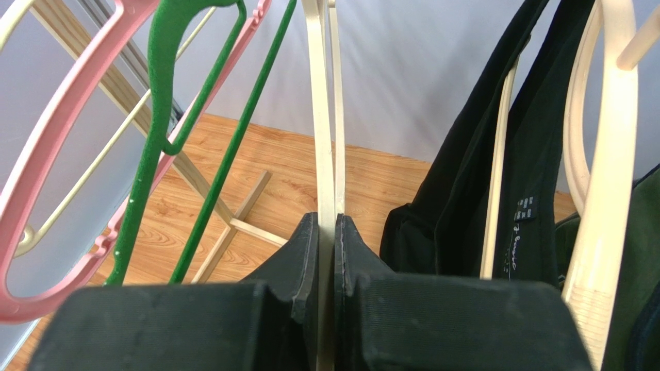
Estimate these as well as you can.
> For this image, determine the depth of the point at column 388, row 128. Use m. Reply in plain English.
The point at column 388, row 128 appears at a camera distance of 0.669 metres.
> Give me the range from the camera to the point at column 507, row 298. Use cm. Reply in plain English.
The point at column 507, row 298 appears at a camera distance of 3.3 centimetres.
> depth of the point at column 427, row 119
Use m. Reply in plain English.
The z-distance from the camera to the point at column 427, row 119 is 0.609 metres.
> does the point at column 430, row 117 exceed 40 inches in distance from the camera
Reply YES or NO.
NO
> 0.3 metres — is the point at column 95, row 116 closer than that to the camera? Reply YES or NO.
NO
